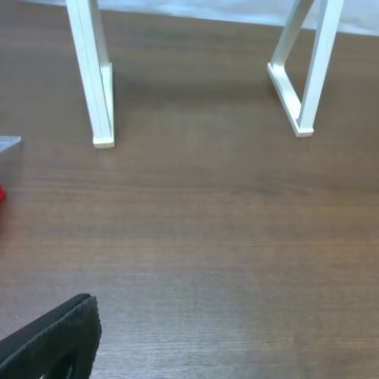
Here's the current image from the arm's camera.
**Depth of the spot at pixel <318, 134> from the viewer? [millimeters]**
about 504 mm

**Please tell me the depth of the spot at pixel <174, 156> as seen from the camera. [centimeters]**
about 46.7 cm

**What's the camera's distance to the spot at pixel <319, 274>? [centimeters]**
about 37.2 cm

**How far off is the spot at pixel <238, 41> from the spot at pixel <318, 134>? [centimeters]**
about 25.3 cm

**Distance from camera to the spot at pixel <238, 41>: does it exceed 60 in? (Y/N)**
N

